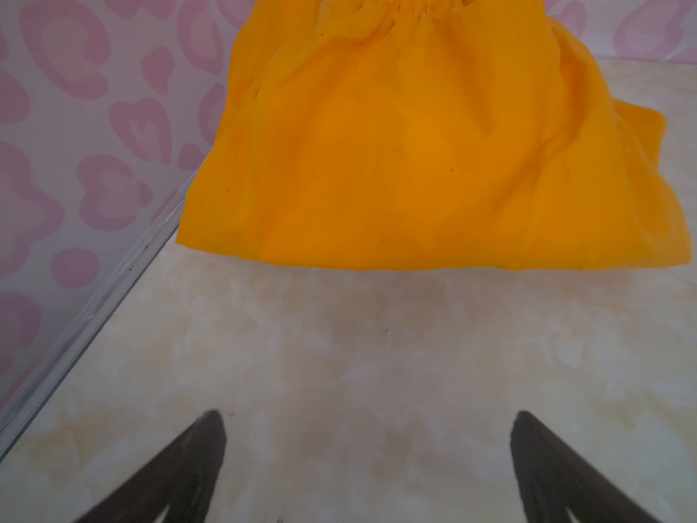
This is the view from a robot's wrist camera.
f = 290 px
[request] Less than 30 cm between the lens and the surface at x=659, y=468? (Y/N)
[reply] Y.
[request] Less than 10 cm between the lens and the surface at x=555, y=35? (Y/N)
[reply] N.
[request] Less than 50 cm between the lens and the surface at x=348, y=77? (Y/N)
[reply] Y.
